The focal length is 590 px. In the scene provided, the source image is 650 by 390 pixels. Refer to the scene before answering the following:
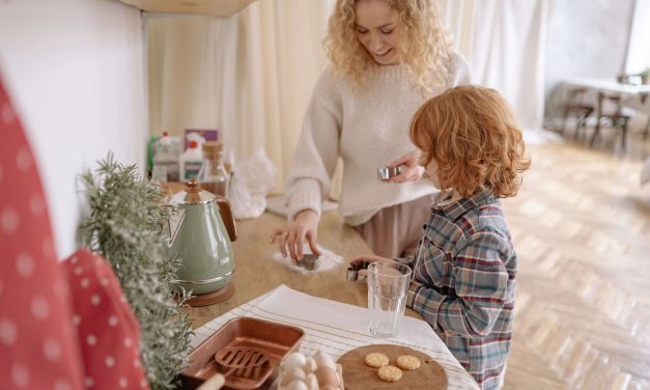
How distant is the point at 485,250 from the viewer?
1.02 m

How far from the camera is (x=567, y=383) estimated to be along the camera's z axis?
2189 millimetres

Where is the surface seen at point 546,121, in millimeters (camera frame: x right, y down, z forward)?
(3036, -1000, 8016)

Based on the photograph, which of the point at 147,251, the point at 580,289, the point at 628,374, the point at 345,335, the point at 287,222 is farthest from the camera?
the point at 580,289

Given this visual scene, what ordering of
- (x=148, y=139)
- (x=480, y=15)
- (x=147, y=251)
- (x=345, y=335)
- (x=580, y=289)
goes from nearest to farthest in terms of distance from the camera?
(x=147, y=251)
(x=345, y=335)
(x=148, y=139)
(x=580, y=289)
(x=480, y=15)

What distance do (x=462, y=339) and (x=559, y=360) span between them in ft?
4.94

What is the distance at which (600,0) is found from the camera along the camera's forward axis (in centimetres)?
786

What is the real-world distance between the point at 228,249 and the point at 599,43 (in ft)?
27.3

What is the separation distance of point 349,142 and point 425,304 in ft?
2.07

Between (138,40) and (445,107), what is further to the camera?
(138,40)

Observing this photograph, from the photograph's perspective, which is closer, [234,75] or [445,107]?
[445,107]

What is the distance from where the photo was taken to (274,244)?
1.45 m

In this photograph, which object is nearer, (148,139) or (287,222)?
(287,222)

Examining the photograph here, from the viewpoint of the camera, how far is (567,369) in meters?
2.28

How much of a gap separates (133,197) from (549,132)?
7.63m

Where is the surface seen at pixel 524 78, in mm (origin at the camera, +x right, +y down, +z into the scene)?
(2532, -1484, 7453)

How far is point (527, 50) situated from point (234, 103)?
624 centimetres

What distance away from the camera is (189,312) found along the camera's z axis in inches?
40.5

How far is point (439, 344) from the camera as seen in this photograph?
94 cm

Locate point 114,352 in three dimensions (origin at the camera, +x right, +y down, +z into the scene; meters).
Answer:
(-0.18, 0.14, 0.50)

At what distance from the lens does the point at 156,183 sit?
30.1 inches

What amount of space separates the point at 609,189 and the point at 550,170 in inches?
29.8

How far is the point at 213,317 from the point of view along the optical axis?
1023 millimetres
